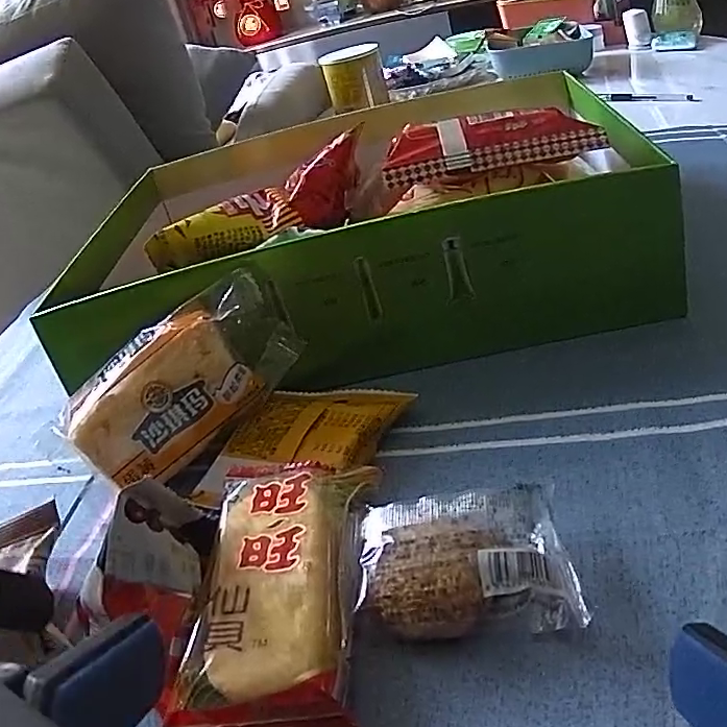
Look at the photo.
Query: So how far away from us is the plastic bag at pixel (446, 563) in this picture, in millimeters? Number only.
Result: 208
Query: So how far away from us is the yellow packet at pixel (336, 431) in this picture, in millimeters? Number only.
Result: 277
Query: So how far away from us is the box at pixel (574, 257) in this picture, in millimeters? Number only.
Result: 295
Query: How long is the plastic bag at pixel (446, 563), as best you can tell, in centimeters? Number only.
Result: 5.5
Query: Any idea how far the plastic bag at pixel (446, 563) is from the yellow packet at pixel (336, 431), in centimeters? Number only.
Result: 8.6
